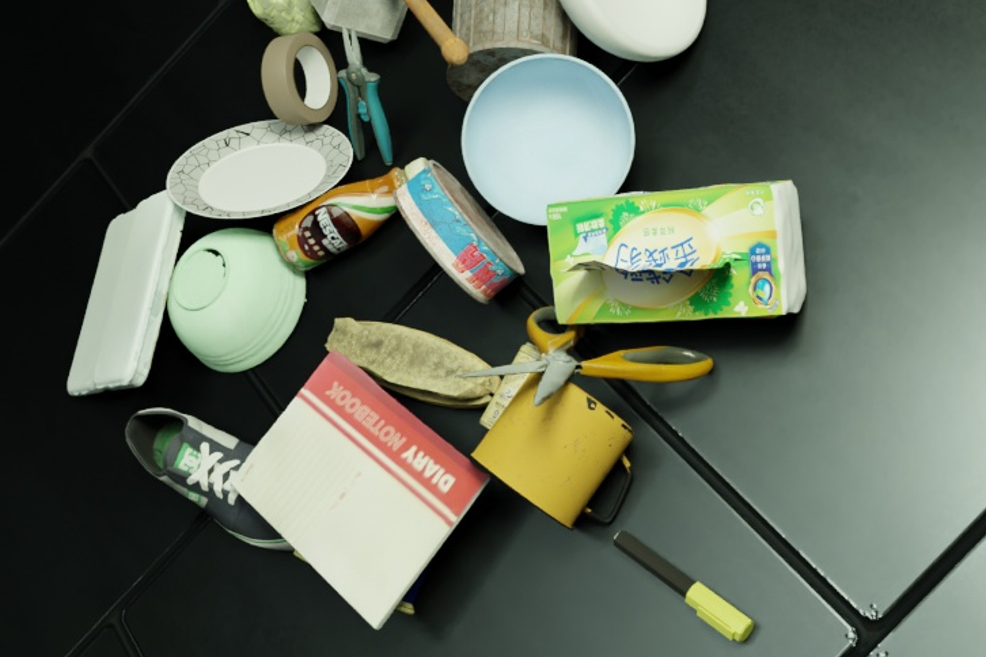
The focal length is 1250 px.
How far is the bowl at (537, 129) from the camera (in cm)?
111.2
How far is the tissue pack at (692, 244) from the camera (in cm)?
97.4
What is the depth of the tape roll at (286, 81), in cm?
129.7
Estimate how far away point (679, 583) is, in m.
0.93
